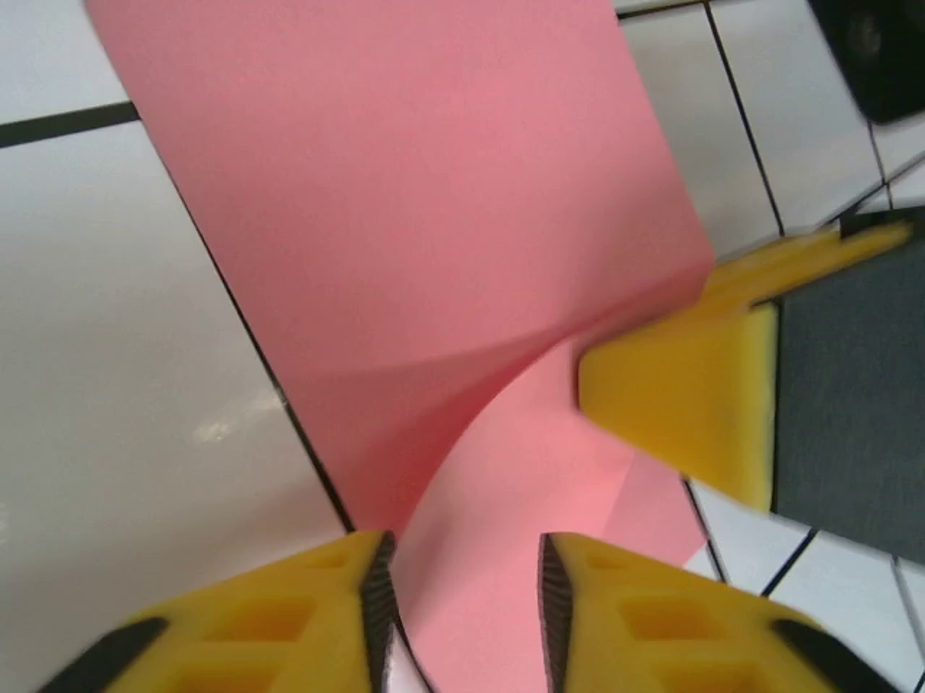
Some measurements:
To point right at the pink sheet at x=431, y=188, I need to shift 0.01 meters left and 0.04 meters up.
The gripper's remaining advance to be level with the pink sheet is 0.08 meters.
